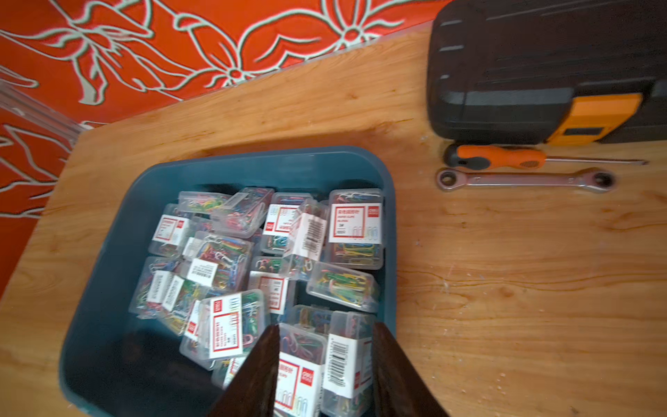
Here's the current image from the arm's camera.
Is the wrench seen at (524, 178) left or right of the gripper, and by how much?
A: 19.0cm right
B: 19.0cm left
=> A
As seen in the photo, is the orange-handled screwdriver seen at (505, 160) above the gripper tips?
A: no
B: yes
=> B
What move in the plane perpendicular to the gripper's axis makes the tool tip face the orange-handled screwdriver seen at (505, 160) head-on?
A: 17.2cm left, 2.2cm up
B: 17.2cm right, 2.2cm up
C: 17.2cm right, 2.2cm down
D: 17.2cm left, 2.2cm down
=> B
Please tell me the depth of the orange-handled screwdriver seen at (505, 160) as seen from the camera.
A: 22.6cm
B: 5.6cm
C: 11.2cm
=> A
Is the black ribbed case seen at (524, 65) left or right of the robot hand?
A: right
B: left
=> A
